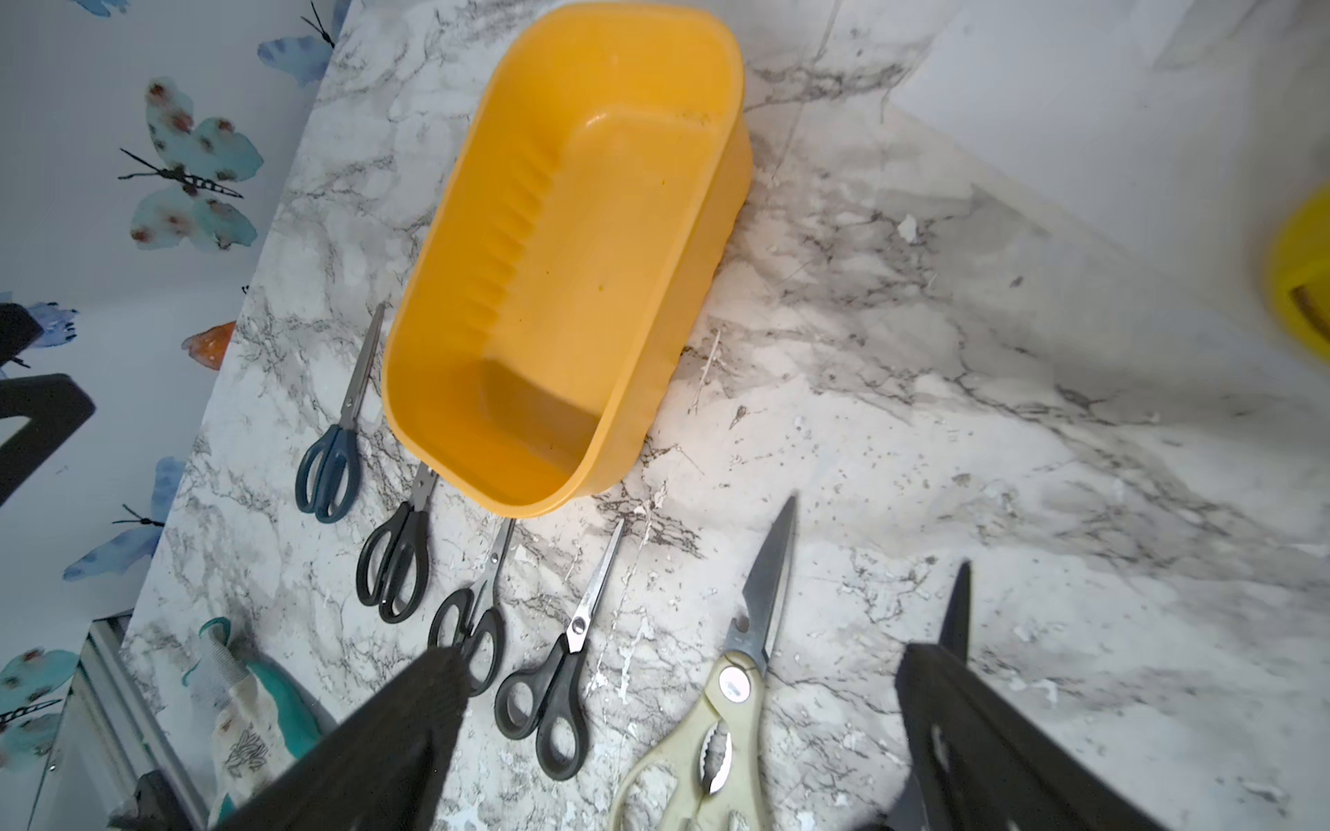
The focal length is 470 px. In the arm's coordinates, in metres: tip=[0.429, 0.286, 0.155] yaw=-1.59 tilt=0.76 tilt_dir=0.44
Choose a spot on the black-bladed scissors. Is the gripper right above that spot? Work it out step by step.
Black-bladed scissors: at (330, 451)
Where the gripper would land: (786, 583)
Error right in the image ≈ -0.358 m
Error up in the image ≈ 0.074 m
Image right, in the arm's axes = (cos(yaw), sin(yaw)) = (cos(-1.59), sin(-1.59)) = (-0.019, -1.000)
Image up, in the arm's axes = (-sin(yaw), cos(yaw)) = (1.000, -0.019)
Move = error right · image right + error up · image up = -0.358 · (-0.019, -1.000) + 0.074 · (1.000, -0.019) = (0.081, 0.357) m
New position = tip + move = (0.429, 0.286) + (0.081, 0.357) = (0.510, 0.643) m
Distance to move = √(0.081² + 0.357²) = 0.366 m
Lined up (within 0.02 m)? 0.366 ≥ 0.02, so no
